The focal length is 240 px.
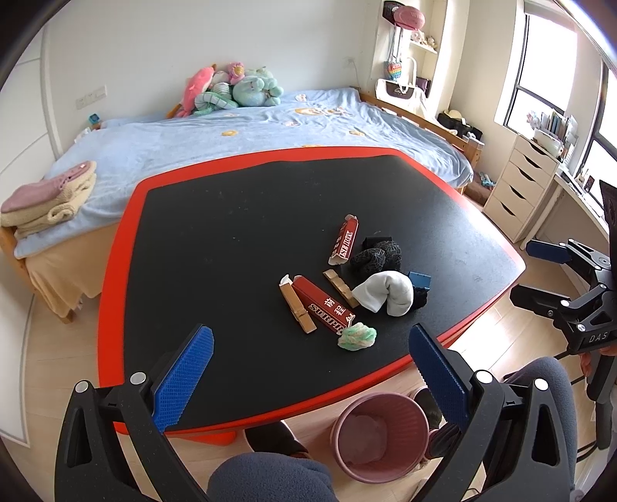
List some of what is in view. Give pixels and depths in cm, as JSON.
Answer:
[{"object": "bed", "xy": [231, 131], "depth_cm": 81.9}, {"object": "pink bin", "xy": [380, 436], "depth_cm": 50.1}, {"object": "small blue clip", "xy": [419, 279], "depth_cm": 28.7}, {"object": "black table", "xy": [231, 231], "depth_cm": 33.0}, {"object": "crumpled green-white paper wad", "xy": [357, 336], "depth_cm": 22.3}, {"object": "white sock", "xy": [386, 295], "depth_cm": 24.9}]

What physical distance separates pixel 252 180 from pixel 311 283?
0.27 metres

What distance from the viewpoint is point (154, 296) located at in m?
0.24

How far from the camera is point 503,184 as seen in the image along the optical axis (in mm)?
1151

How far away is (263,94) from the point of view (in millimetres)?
1085

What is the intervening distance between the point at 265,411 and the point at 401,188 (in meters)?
0.47

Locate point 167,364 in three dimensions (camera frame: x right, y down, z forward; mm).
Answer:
(-58, 41, 76)

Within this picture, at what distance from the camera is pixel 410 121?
43.39 inches

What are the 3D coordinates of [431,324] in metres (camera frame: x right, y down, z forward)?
(0.145, 0.076, 0.254)

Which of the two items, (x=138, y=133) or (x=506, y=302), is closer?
(x=138, y=133)

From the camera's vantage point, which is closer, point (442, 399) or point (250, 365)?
point (442, 399)

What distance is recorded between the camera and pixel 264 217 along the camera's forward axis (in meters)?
0.36

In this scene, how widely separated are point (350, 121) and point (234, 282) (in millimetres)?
1116

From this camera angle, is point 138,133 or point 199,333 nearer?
point 199,333

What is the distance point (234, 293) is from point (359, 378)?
0.17 m

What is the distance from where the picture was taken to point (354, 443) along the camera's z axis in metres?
0.50

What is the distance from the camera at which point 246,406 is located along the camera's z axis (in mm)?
183

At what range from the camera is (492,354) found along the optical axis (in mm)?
693
